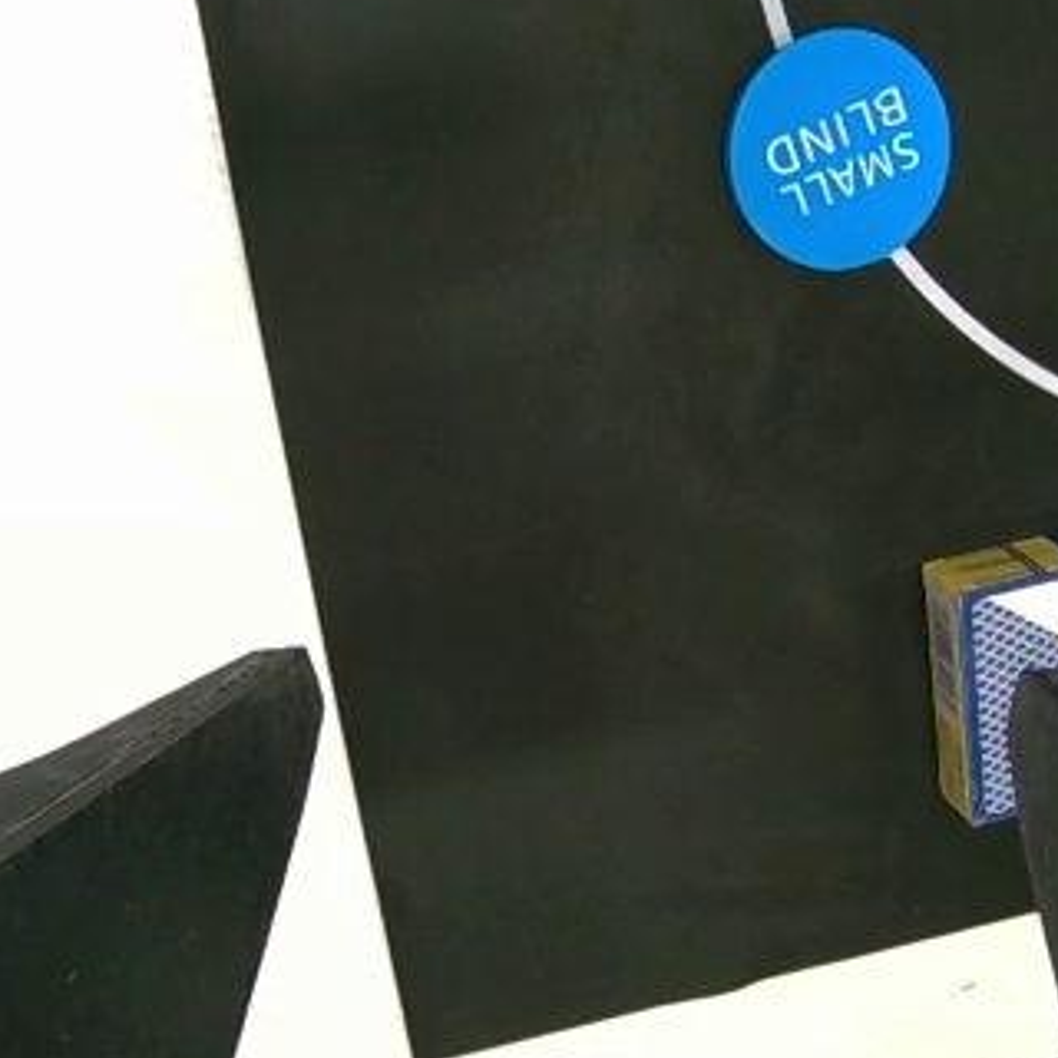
* **the blue disc at (844, 117) real width (m):** 0.050
* **the blue disc at (844, 117) distance to camera (m):** 0.277
